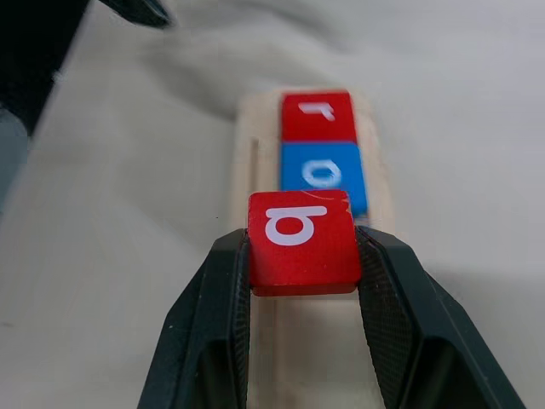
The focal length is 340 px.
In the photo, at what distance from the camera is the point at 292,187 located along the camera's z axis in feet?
0.416

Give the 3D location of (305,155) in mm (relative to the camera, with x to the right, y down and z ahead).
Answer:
(15, -20, 134)

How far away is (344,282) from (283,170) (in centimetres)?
5.9

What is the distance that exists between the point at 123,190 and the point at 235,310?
10.0cm

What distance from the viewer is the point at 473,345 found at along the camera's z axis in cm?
5.8

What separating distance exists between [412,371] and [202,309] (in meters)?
0.041

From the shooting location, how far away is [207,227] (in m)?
0.131

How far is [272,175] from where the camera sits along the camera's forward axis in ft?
0.454

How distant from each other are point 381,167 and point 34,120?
169mm

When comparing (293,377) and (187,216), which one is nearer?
(293,377)

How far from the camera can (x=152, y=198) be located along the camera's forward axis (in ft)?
0.457

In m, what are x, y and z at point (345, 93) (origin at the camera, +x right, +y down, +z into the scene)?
(0.035, -0.050, 0.151)

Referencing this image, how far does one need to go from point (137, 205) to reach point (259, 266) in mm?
72

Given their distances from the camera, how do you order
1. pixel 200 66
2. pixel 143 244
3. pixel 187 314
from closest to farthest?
pixel 187 314 → pixel 143 244 → pixel 200 66

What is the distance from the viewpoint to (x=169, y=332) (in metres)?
0.061

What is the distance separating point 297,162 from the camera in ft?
0.436

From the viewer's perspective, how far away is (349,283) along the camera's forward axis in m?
0.085

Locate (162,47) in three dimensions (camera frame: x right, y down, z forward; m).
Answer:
(-0.061, -0.090, 0.191)

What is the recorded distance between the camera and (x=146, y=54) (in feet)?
0.618

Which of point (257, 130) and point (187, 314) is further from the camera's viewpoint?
point (257, 130)

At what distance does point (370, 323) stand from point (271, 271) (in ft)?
0.091

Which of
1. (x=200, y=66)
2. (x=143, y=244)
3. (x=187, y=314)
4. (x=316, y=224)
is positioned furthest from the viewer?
(x=200, y=66)

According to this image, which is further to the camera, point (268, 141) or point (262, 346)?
point (268, 141)
